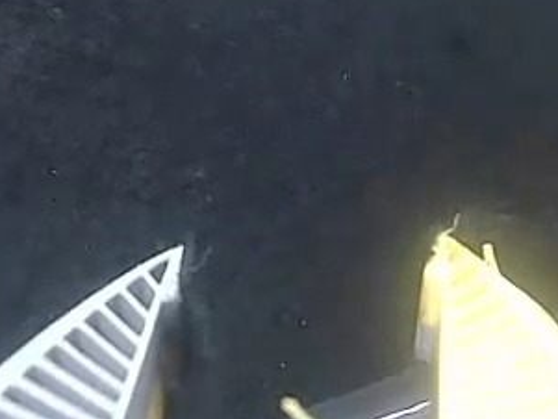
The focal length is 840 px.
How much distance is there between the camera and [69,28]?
0.248 meters

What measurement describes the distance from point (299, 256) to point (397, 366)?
0.038m

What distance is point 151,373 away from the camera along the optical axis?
11.5 cm

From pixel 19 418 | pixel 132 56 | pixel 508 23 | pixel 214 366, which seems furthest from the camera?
pixel 508 23

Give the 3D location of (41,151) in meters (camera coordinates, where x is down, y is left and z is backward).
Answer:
(-0.016, 0.063, -0.226)

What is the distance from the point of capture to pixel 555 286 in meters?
0.245

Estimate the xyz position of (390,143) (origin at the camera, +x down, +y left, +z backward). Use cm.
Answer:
(-2.0, -3.4, -25.6)

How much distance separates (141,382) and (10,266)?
10.9 centimetres

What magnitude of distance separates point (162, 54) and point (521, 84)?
0.122 meters

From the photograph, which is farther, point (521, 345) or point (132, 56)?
point (132, 56)

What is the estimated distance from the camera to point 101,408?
0.339ft

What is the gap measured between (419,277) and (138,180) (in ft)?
0.267

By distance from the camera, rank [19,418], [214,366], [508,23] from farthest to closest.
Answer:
[508,23] → [214,366] → [19,418]

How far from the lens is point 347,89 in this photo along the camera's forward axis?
10.33 inches

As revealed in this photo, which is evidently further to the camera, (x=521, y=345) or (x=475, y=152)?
(x=475, y=152)

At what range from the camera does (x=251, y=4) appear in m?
0.271

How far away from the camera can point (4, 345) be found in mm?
199

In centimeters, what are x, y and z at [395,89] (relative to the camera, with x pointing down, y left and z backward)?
(-3.8, -3.7, -26.7)

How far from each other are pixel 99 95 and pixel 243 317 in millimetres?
77

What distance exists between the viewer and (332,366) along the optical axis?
21.6 cm

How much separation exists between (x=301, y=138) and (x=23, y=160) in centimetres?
7.9

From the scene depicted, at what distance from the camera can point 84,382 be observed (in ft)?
0.351

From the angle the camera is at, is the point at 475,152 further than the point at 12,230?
Yes
